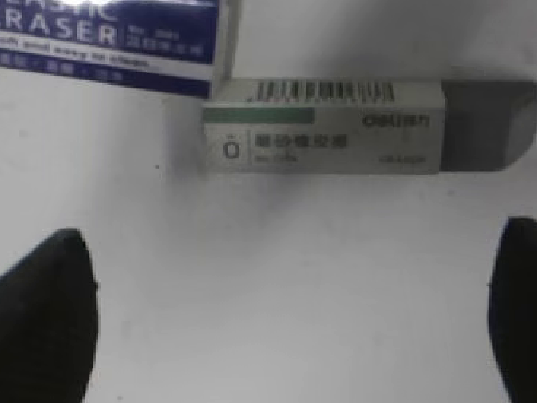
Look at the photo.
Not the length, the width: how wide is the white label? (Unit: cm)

approx. 2 cm

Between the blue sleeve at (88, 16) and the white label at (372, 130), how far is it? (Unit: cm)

approx. 6 cm

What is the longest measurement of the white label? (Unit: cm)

approx. 5 cm

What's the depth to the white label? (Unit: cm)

approx. 14 cm

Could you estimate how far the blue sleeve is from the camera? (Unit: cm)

approx. 13 cm

